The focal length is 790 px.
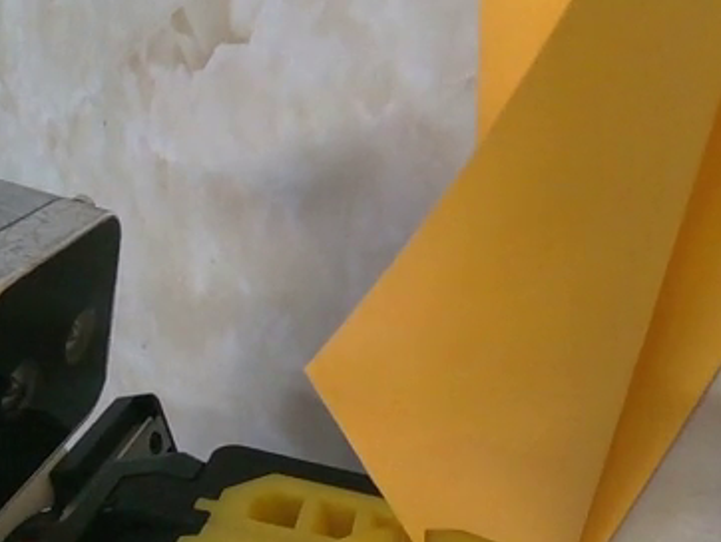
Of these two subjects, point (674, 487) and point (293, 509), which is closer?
point (674, 487)

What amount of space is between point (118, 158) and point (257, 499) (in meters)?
0.17

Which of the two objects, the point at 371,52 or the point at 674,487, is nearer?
the point at 674,487

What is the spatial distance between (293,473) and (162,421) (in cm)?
5.0

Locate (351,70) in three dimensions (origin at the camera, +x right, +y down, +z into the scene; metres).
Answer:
(-0.002, -0.044, 0.174)

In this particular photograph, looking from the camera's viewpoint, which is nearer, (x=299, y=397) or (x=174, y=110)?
(x=299, y=397)

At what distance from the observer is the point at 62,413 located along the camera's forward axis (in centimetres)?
13.7

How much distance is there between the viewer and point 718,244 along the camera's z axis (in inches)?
4.28

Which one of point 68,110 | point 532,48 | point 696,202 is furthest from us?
point 68,110

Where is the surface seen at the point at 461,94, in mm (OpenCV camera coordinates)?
(19, -34, 149)

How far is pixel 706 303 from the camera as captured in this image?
0.366ft

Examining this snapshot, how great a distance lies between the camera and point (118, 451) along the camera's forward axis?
185 millimetres

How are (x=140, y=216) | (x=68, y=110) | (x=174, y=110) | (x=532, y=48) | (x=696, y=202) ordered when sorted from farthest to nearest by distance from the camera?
(x=68, y=110) → (x=140, y=216) → (x=174, y=110) → (x=532, y=48) → (x=696, y=202)

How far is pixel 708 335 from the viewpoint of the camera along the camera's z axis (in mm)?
113

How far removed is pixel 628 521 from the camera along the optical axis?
13.1 centimetres

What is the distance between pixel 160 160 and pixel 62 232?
5.54 inches

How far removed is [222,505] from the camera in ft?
0.50

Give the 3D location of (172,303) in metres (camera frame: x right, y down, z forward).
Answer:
(-0.063, 0.011, 0.267)

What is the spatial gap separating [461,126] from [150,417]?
108mm

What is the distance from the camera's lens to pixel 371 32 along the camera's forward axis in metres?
0.17

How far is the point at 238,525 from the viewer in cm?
14.7

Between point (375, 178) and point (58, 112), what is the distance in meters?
0.21

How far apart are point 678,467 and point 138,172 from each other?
0.685 ft
